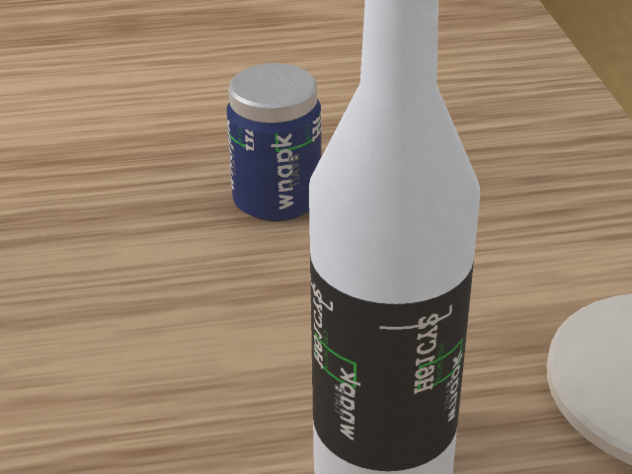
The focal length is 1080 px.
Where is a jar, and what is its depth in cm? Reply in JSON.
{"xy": [273, 139], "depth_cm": 72.6}
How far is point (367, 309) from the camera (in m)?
0.478
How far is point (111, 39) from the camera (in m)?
1.006
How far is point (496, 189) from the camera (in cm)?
80.5
